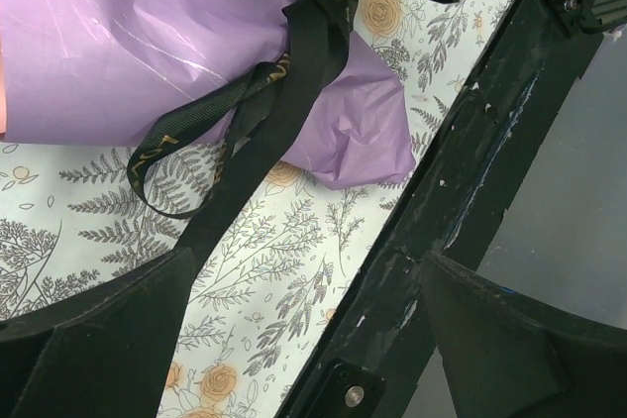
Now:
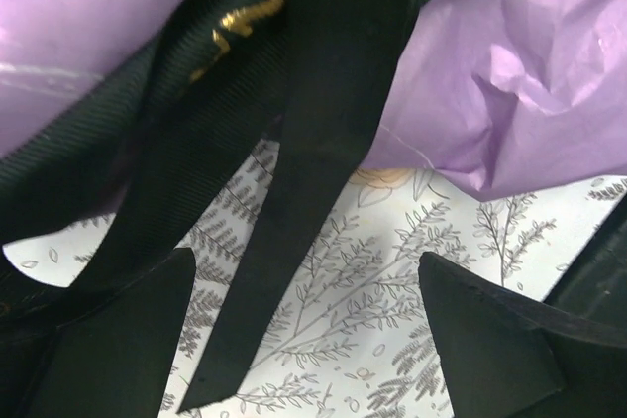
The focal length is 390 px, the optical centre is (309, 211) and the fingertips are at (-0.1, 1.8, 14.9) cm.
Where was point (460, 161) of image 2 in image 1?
[323, 168]
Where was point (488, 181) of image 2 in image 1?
[336, 177]
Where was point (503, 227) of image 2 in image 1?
[340, 218]
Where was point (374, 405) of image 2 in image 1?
[261, 345]
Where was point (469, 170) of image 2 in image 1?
[327, 172]
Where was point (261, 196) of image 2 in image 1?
[211, 180]
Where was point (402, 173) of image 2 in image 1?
[291, 178]
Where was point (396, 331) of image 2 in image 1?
[280, 283]
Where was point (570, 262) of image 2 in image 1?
[372, 245]
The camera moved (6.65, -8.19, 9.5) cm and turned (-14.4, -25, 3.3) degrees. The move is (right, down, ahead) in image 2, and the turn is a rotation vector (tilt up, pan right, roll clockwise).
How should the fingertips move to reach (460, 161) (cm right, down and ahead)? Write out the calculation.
In image 1: (323, 168)
Lens distortion: small
Without the rotation = (323, 168) rotated by (14.4, 25, -3.3) degrees = (510, 43)
Parallax in y = 43 - 161 = -118 px
Pixels from centre = 43 - 211 = -168 px
Depth = (focal length · move down - pixels from centre · move ahead) / parallax = (390 · (-8.19) - (-168) · 9.5) / (-118) = (-3194.1 - (-1596)) / (-118) = -1598.1 / (-118) = 13.5 cm
Right of the camera = (x - centre x) · depth / focal length = (460 - 309) · 13.5 / 390 = 5.2 cm
Down from the camera = (y - centre y) · depth / focal length = (161 - 211) · 13.5 / 390 = -1.7 cm
Offset = (right, down, depth) - fingertips = (5.2, -1.7, 13.5) - (-0.1, 1.8, 14.9) = (5.3, -3.5, -1.4) cm
Would closing now pinch that exact spot? no
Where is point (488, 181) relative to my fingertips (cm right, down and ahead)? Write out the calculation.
In image 1: (336, 177)
Lens distortion: small
Without the rotation = (336, 177) rotated by (14.4, 25, -3.3) degrees = (528, 52)
Parallax in y = 52 - 181 = -129 px
Pixels from centre = 52 - 211 = -159 px
Depth = (focal length · move down - pixels from centre · move ahead) / parallax = (390 · (-8.19) - (-159) · 9.5) / (-129) = (-3194.1 - (-1510.5)) / (-129) = -1683.6 / (-129) = 13.1 cm
Right of the camera = (x - centre x) · depth / focal length = (488 - 309) · 13.1 / 390 = 6.0 cm
Down from the camera = (y - centre y) · depth / focal length = (181 - 211) · 13.1 / 390 = -1.0 cm
Offset = (right, down, depth) - fingertips = (6.0, -1.0, 13.1) - (-0.1, 1.8, 14.9) = (6.1, -2.8, -1.8) cm
Would closing now pinch that exact spot? no
